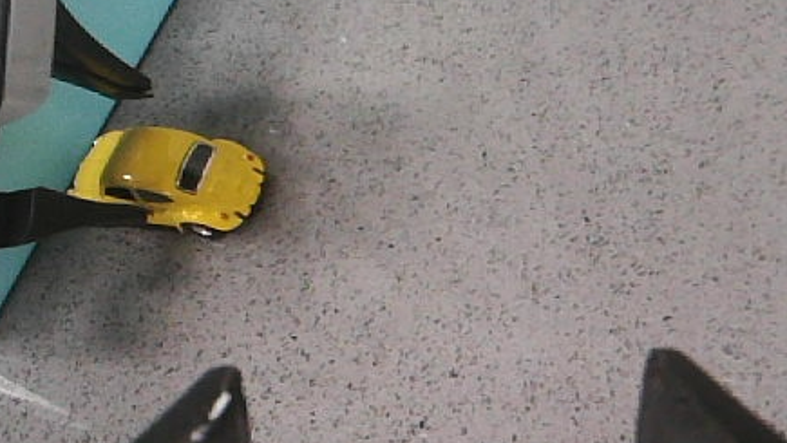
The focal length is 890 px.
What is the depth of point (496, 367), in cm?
35.1
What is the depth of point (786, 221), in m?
0.34
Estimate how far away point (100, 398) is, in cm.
40.6
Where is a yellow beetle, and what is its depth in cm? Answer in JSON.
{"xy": [196, 183], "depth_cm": 41.3}
